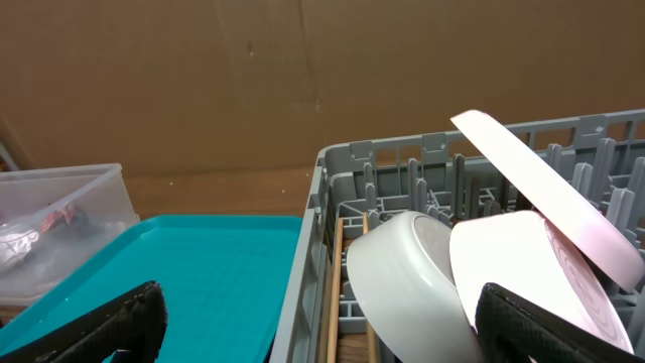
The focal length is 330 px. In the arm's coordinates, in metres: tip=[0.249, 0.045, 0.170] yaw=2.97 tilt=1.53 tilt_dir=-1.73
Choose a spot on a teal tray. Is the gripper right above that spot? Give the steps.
Teal tray: at (216, 257)
Where the gripper would land: below the image
Error right in the image ~ -0.166 m
Error up in the image ~ 0.262 m
Image right, in the arm's axes = (cos(yaw), sin(yaw)) = (cos(2.97), sin(2.97)) = (-0.985, 0.171)
Image up, in the arm's axes = (-sin(yaw), cos(yaw)) = (-0.171, -0.985)
Move = error right * image right + error up * image up = -0.166 * (-0.985, 0.171) + 0.262 * (-0.171, -0.985) = (0.119, -0.286) m
Target = tip + move = (0.249, 0.045) + (0.119, -0.286) = (0.368, -0.241) m
Length of the move = sqrt(0.119**2 + (-0.286)**2) = 0.310 m
Lined up (within 0.02 m)? 0.310 >= 0.02, so no
